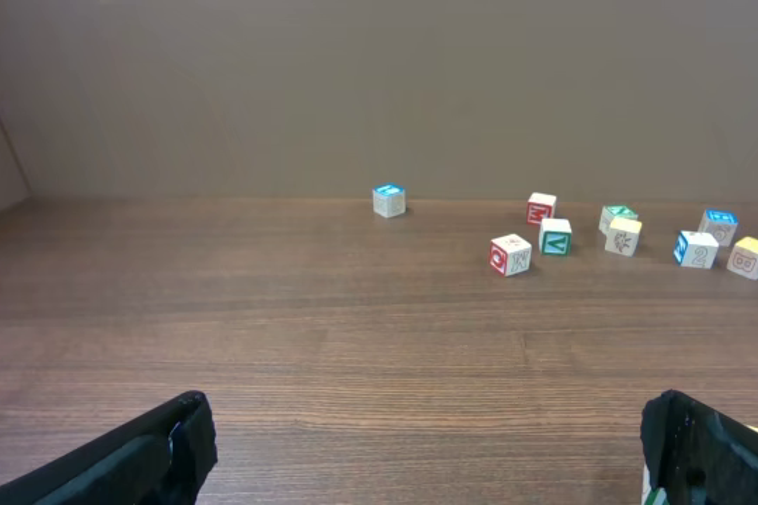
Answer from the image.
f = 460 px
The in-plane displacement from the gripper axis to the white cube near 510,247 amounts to 70 millimetres to the right and 121 millimetres down.
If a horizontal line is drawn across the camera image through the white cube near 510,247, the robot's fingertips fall below it.
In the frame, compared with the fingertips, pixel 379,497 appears lower.
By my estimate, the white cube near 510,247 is 450 millimetres from the camera.
